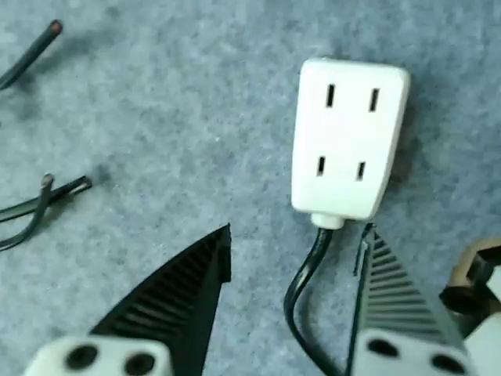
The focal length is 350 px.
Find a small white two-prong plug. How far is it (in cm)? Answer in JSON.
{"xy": [352, 102], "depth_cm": 9.9}
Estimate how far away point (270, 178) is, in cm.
13.3
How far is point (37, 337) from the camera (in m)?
0.19
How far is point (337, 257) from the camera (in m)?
0.14
